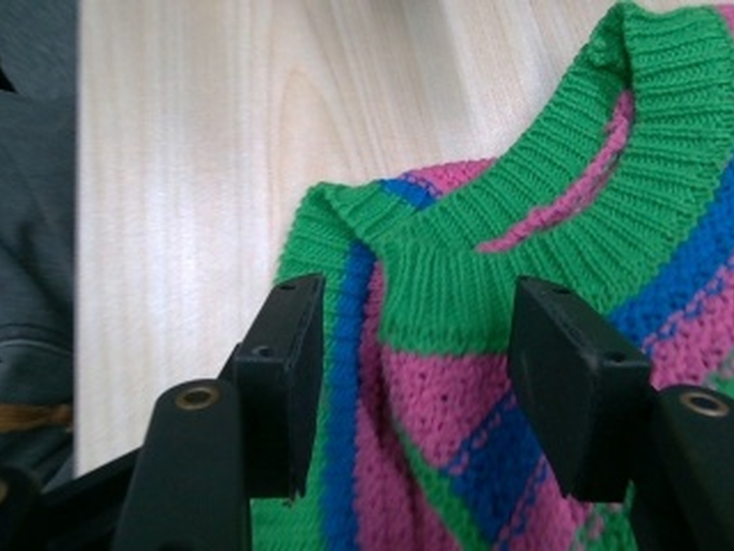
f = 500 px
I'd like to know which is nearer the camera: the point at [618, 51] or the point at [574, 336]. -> The point at [574, 336].
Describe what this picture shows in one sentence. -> Black gripper fingers are positioned over a green, pink and blue knitted garment lying on a pale wooden surface.
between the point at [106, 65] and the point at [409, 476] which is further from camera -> The point at [106, 65].
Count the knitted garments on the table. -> There is one knitted garment on the table.
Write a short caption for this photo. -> Gripper over a colourful striped knit
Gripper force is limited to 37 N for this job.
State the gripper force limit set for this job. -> 37 N
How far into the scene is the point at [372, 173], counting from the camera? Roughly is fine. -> Roughly 147 millimetres.
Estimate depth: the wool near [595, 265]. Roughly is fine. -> Roughly 103 millimetres.
